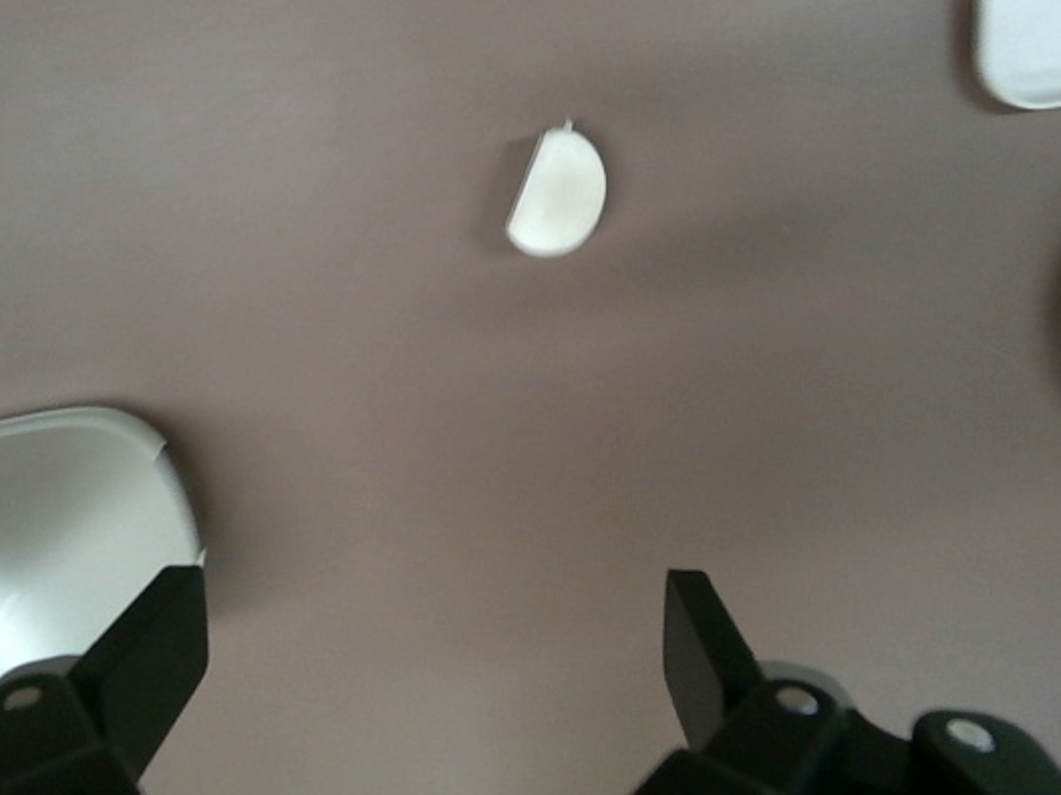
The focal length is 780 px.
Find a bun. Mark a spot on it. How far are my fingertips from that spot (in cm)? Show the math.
Where the fingertips would meet: pixel (434, 615), depth ≈ 16.4 cm
Bun: pixel (554, 192), depth ≈ 38.5 cm
Forward = object depth - fingertip depth = 38.5 - 16.4 = 22.1 cm
Right of the fingertips ≈ 4.5 cm
Down from the fingertips ≈ -12.6 cm
Straight-line distance = √(forward² + right² + down²) = √(22.1² + 4.5² + (-12.6)²) = 25.8 cm
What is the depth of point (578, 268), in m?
0.429
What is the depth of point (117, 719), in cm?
11.6
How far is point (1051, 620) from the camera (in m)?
0.503
